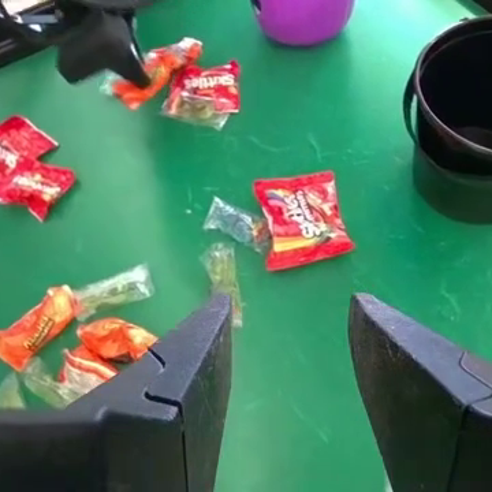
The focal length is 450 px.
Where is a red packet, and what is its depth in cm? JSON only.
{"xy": [297, 198], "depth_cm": 42.1}
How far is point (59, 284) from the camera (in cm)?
42.3
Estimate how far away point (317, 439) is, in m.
0.333
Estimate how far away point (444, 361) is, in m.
0.071
